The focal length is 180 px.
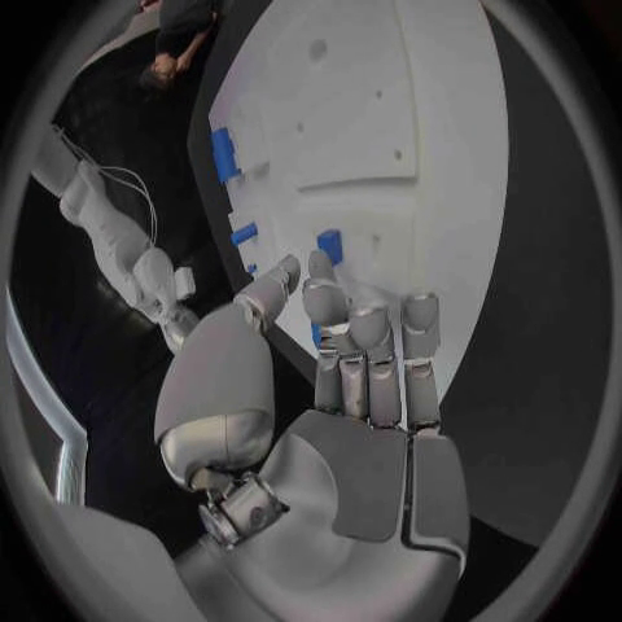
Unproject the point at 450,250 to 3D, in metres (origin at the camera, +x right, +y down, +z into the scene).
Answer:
(0.083, -0.030, 0.089)

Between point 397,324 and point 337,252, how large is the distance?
71 mm

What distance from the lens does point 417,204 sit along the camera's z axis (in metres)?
0.09

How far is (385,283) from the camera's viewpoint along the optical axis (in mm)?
129

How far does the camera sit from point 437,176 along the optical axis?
0.08m

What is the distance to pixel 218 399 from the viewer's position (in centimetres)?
5.4

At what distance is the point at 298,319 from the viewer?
0.30 metres

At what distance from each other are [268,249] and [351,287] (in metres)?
0.14

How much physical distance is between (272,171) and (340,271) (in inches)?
4.88

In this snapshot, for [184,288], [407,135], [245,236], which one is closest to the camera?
[407,135]

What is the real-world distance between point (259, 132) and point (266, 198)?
7.1cm

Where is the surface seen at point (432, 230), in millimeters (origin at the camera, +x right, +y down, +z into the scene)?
(73, -41, 93)

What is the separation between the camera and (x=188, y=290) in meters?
0.29

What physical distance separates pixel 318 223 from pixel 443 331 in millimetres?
128

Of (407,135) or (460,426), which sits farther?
(460,426)

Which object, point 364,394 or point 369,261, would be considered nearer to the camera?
point 364,394

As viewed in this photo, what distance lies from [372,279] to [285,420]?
0.71 m

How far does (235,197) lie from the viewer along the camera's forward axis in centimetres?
28.3

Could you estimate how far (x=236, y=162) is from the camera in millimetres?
201

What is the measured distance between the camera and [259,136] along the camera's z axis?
153 millimetres

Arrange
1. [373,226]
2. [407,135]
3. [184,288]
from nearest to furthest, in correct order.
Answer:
[407,135]
[373,226]
[184,288]

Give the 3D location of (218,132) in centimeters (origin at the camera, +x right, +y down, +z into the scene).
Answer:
(-13.5, -19.8, 17.7)

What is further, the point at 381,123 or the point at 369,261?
the point at 369,261
